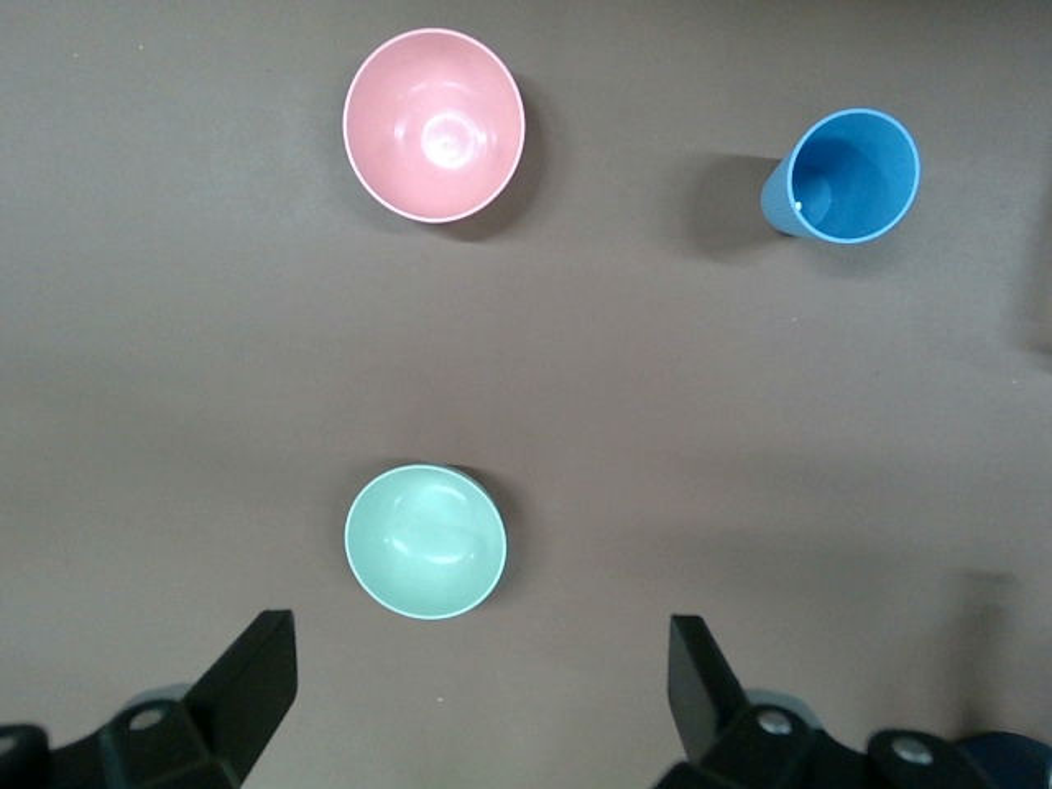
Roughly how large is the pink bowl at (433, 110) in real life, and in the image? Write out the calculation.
True size ≈ 13.6 cm
Edge pixels: (367, 59), (500, 192)
Size in pixels = √((500 - 367)² + (192 - 59)²) = 188 px
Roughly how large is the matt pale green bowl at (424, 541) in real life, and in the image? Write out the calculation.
True size ≈ 13.5 cm
Edge pixels: (346, 542), (505, 542)
Size in pixels = 505 - 346 = 159 px
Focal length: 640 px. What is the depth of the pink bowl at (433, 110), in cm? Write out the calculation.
Depth = focal length × true size / size in pixels = 640 × 13.6 / 188 = 46.3 cm
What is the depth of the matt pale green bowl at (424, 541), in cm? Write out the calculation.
Depth = focal length × true size / size in pixels = 640 × 13.5 / 159 = 54.3 cm
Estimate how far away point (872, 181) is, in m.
0.447
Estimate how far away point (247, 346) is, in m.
0.557
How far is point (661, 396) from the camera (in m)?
0.539
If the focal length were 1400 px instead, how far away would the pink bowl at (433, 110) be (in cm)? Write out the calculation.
Depth = focal length × true size / size in pixels = 1400 × 13.6 / 188 = 101.3 cm
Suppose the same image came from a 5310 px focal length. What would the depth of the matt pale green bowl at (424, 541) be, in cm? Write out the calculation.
Depth = focal length × true size / size in pixels = 5310 × 13.5 / 159 = 450.8 cm
